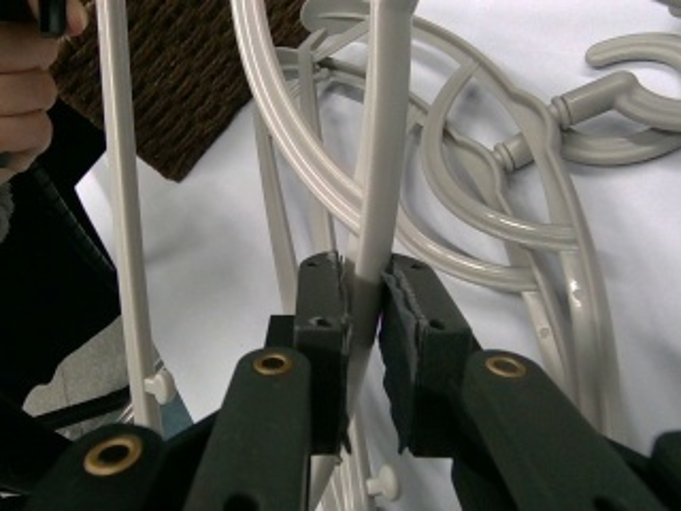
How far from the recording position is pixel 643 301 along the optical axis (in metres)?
0.154

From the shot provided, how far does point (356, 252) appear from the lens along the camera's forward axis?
101 mm

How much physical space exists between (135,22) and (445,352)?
1.058 ft

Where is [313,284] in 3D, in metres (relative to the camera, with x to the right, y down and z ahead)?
(-0.005, 0.006, 0.093)

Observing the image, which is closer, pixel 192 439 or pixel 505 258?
pixel 192 439

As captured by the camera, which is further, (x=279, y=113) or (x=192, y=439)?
(x=279, y=113)

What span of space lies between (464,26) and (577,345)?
20.2 centimetres

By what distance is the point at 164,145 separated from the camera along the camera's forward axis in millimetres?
349

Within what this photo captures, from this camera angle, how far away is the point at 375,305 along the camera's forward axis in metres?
0.103

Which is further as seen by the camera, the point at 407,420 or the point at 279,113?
the point at 279,113

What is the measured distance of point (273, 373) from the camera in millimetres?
67

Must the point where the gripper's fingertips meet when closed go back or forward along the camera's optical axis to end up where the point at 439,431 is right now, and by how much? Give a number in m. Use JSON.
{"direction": "back", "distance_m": 0.036}

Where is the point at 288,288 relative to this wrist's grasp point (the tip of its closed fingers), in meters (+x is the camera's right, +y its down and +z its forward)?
(-0.030, 0.011, 0.130)

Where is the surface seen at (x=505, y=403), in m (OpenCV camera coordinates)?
(0.022, 0.020, 0.062)

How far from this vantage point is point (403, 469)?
6.66 inches

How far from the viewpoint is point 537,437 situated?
55 millimetres

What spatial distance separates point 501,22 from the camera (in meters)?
0.255

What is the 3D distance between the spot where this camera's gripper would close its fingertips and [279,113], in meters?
0.045

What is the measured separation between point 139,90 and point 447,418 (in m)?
0.329

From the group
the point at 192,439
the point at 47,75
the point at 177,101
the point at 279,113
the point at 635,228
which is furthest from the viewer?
the point at 177,101

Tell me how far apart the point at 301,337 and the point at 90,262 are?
4.210ft

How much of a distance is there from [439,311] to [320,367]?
23mm

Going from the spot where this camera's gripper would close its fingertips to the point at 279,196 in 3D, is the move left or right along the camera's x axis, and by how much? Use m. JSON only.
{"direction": "left", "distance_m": 0.038}

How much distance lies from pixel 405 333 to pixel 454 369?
0.43 inches

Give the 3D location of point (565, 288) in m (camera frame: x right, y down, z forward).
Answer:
(0.078, 0.012, 0.165)

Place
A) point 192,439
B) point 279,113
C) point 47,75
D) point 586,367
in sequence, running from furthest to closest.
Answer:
point 47,75, point 586,367, point 279,113, point 192,439

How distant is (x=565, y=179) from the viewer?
16.9cm
